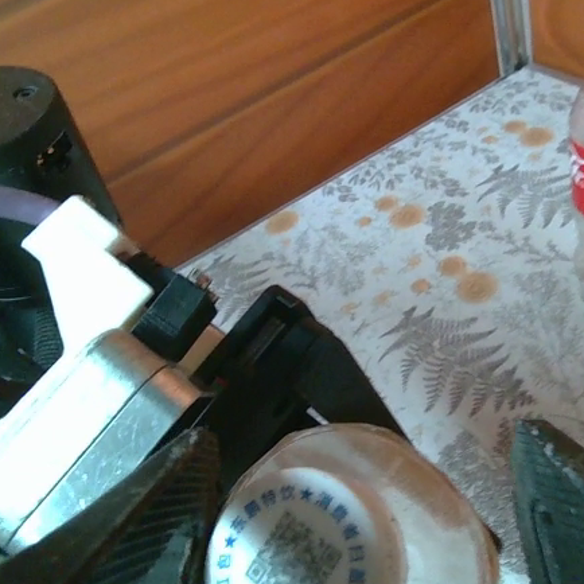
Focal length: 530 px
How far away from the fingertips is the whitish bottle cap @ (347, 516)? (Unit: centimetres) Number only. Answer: 1.8
